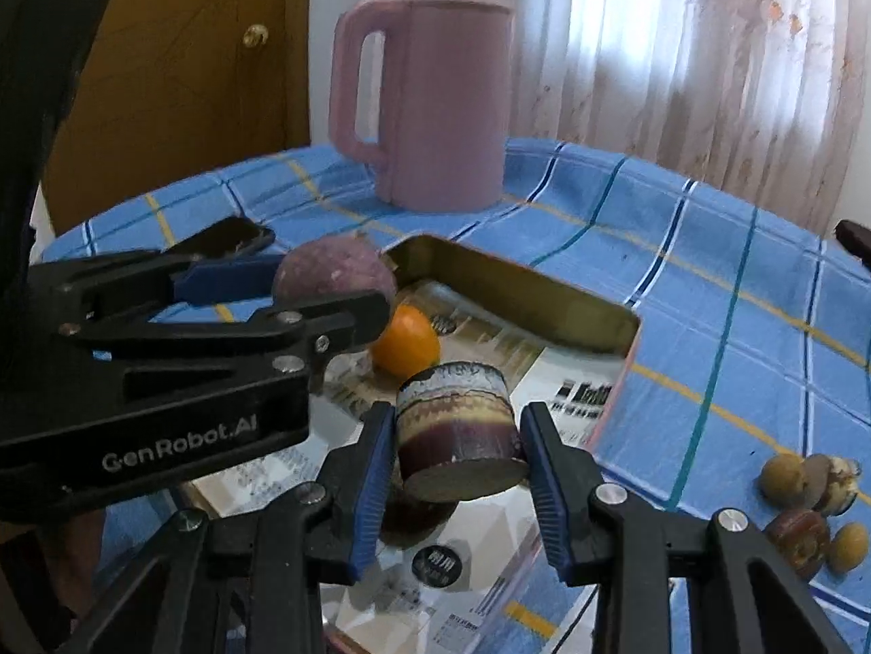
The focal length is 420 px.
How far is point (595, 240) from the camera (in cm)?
37.2
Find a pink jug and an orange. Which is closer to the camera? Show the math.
Pink jug: pixel (445, 96), depth ≈ 34.7 cm
Orange: pixel (407, 348), depth ≈ 20.5 cm
Compare the depths: 20.5 < 34.7
Closer to the camera: orange
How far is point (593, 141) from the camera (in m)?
1.159
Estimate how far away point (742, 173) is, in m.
1.304
